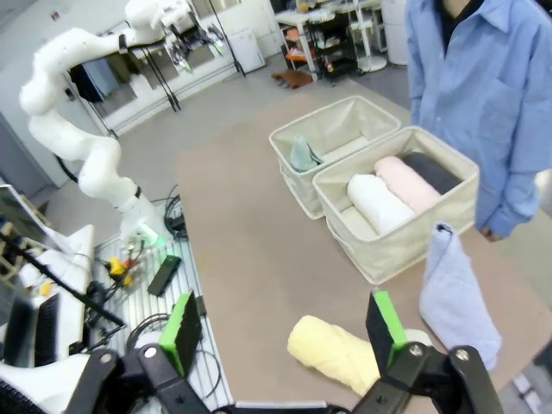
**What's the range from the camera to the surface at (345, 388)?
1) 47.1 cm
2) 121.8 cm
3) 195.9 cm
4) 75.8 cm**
1)

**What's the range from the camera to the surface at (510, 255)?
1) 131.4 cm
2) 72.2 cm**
1)

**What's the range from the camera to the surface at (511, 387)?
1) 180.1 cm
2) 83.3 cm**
2)

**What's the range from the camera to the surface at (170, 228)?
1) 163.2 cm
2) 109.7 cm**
2)

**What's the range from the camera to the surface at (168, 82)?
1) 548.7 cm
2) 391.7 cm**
2)

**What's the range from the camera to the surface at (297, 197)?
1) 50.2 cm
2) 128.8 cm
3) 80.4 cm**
3)

